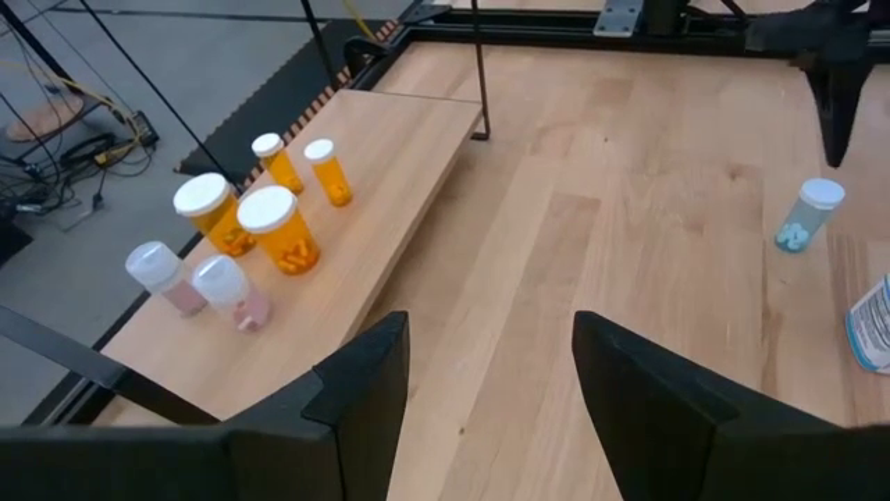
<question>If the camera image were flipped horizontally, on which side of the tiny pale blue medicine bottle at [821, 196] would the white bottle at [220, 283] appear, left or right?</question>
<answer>Right.</answer>
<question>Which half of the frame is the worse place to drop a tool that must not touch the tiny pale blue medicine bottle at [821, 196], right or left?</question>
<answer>Right.</answer>
